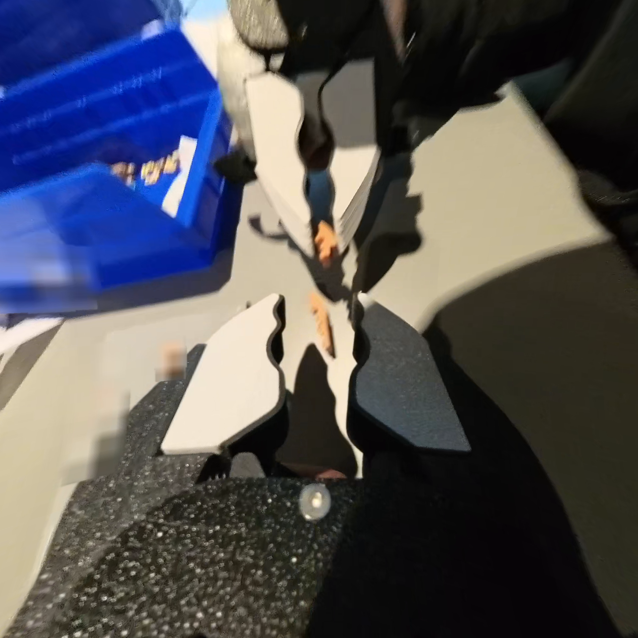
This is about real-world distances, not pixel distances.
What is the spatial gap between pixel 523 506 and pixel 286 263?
19.5 cm

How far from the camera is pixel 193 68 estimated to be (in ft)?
0.857

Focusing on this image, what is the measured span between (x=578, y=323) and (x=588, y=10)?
234mm

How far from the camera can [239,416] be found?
0.224 feet

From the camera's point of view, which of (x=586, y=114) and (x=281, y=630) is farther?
(x=586, y=114)

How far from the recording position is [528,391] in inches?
5.43

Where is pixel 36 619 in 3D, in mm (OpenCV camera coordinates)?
(-42, 44, 39)

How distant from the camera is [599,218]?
0.170 metres

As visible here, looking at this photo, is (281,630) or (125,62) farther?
(125,62)

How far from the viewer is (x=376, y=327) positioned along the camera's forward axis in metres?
0.101

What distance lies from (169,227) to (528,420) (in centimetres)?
24.3

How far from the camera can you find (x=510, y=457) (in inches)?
2.37

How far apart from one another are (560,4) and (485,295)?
238 millimetres

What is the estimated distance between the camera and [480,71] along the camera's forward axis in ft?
0.750

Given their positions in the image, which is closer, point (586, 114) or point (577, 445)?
point (577, 445)

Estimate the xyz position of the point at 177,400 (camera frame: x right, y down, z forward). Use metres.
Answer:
(-0.038, 0.022, 0.072)

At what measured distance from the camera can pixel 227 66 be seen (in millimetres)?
136

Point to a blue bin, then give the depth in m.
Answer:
[103,172], 0.143 m
